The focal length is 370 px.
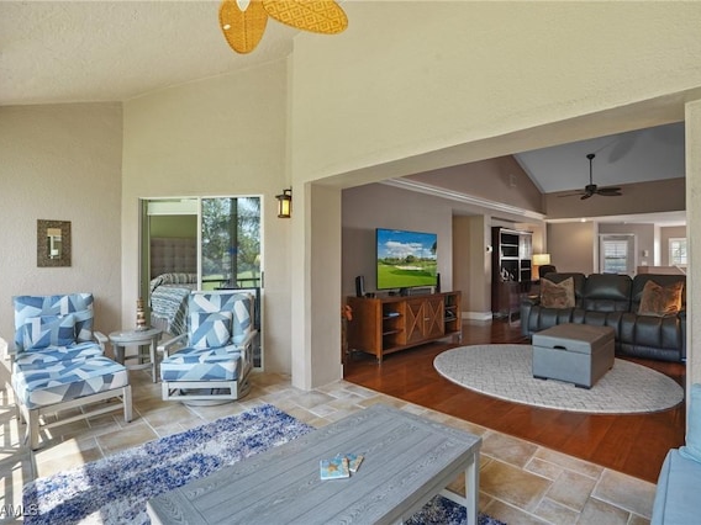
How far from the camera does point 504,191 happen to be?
8141mm

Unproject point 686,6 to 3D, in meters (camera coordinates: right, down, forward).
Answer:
(1.60, -1.22, 1.77)

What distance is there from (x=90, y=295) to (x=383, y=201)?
3.88 metres

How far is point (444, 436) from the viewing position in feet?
6.12

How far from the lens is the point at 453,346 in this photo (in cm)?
557

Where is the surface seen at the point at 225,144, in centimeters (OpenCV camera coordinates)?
(-148, -139, 435)

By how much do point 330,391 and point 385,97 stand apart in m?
2.80

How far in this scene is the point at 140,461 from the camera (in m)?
2.40

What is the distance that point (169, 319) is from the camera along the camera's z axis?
179 inches

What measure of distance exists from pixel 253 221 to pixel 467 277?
17.5 feet

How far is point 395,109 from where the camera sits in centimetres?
296

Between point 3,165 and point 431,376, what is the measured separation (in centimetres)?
491

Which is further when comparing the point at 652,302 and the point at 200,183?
the point at 652,302

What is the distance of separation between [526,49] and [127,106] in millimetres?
4250

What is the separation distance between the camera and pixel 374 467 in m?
1.60

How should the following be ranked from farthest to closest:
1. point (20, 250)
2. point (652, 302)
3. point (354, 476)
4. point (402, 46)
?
point (652, 302) > point (20, 250) > point (402, 46) > point (354, 476)

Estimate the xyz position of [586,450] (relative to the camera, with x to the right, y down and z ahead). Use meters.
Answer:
(1.64, 1.31, 2.58)

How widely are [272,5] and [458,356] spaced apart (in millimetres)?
4484

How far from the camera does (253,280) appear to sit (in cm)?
447

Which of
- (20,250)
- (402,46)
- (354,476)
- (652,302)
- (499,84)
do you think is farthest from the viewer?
(652,302)

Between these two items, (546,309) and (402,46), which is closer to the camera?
(402,46)

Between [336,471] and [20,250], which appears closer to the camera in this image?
[336,471]

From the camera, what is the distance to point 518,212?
8.79 metres
